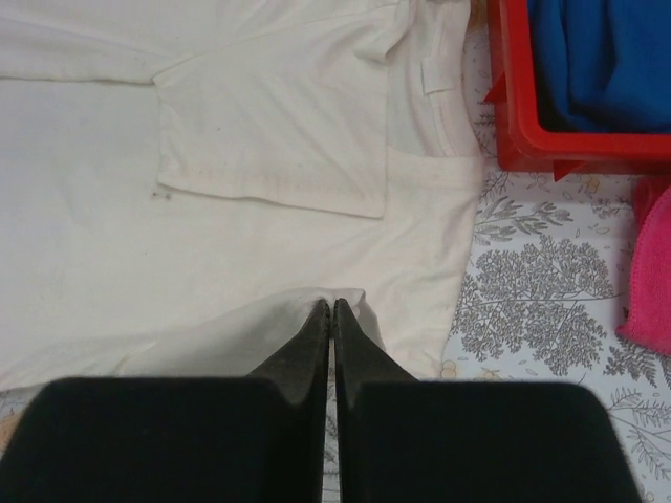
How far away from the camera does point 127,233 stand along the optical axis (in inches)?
12.67

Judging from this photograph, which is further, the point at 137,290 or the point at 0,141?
the point at 0,141

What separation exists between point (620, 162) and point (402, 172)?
163mm

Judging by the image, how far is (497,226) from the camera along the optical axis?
328 mm

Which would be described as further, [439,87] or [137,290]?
[439,87]

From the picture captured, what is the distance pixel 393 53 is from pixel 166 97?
7.76 inches

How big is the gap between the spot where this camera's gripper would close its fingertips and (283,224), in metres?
0.186

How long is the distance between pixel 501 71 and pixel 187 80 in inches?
10.10

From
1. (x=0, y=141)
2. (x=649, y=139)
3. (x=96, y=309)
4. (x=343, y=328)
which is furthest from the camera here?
(x=0, y=141)

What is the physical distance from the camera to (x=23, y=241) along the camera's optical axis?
320 millimetres

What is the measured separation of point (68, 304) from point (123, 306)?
0.042 m

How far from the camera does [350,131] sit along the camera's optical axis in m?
0.340

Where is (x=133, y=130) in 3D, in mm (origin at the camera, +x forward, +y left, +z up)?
(337, 167, 104)

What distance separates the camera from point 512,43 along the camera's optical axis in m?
0.270

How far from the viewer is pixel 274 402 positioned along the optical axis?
0.039 meters

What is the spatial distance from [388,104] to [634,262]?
227 mm

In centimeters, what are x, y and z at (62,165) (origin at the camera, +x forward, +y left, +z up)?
(33.1, 22.2, 7.4)

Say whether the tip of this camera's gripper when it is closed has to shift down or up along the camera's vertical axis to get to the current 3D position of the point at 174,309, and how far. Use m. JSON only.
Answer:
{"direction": "down", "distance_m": 0.022}

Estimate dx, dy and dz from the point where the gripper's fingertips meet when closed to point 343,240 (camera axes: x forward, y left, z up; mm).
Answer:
(175, -7, 31)

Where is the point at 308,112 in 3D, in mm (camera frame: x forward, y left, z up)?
(343, 23, 120)

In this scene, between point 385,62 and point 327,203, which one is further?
point 385,62

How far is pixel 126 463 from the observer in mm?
30

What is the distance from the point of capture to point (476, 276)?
320mm

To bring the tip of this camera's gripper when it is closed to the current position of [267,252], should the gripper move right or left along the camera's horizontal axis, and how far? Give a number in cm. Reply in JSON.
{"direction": "left", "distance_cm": 5.2}

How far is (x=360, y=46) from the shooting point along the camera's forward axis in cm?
35.5

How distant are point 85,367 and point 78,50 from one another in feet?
0.871

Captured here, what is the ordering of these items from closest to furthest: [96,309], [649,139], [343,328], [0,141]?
[343,328] < [649,139] < [96,309] < [0,141]
